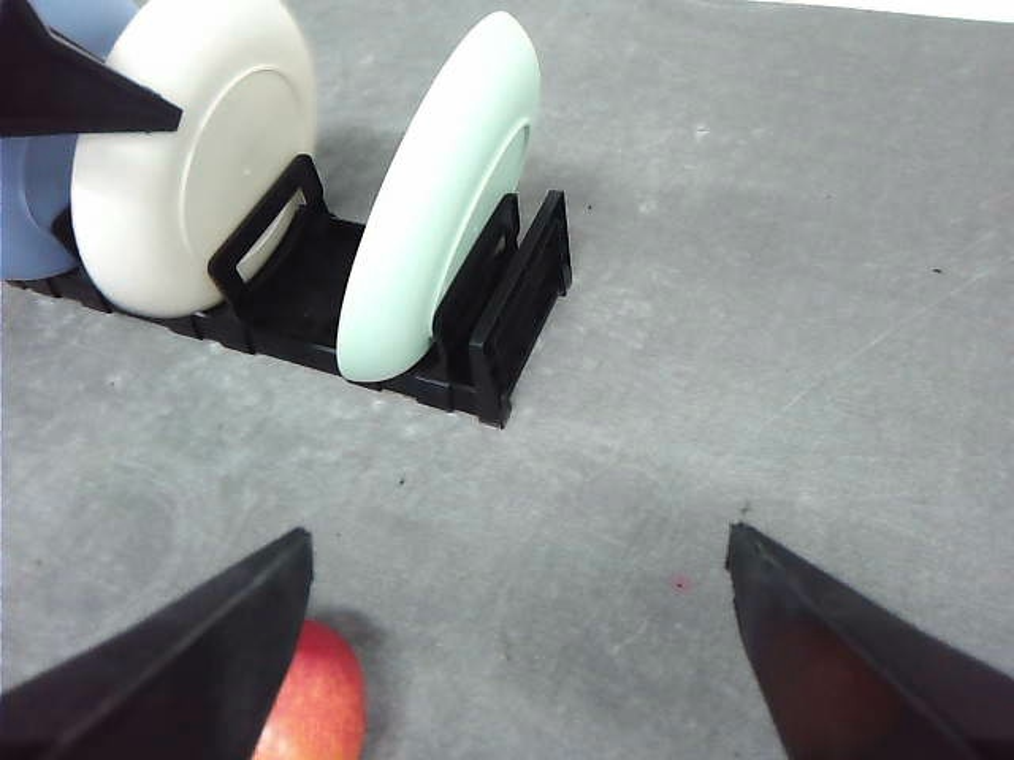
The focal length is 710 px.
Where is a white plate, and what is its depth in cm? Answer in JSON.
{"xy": [460, 159], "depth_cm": 29.6}
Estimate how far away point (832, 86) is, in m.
0.557
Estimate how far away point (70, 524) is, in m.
0.411
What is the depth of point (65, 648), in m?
0.370
